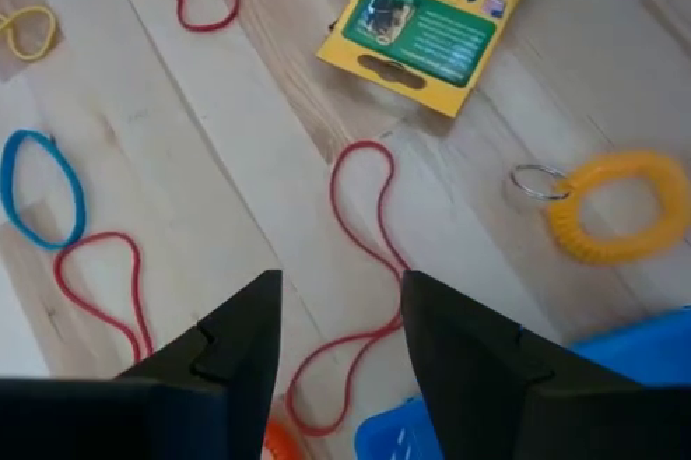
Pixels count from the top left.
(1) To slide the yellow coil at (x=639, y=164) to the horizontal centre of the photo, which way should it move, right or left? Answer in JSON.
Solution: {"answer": "left"}
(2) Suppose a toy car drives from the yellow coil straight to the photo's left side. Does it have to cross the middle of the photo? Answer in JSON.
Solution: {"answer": "yes"}
